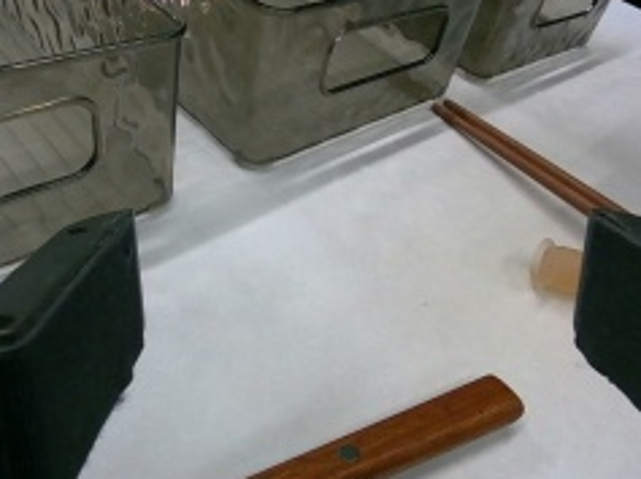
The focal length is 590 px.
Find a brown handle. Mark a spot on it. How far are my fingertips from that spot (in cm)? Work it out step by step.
Where the fingertips would meet: pixel (363, 240), depth ≈ 11.4 cm
Brown handle: pixel (471, 409), depth ≈ 18.0 cm
Forward = object depth − fingertip depth = 18.0 − 11.4 = 6.6 cm
Right of the fingertips ≈ 3.9 cm
Down from the fingertips ≈ 5.7 cm
Straight-line distance = √(forward² + right² + down²) = √(6.6² + 3.9² + 5.7²) = 9.6 cm
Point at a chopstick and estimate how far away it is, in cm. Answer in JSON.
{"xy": [550, 177], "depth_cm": 28.8}
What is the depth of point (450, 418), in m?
0.177
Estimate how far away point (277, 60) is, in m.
0.230
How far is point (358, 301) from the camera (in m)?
0.219
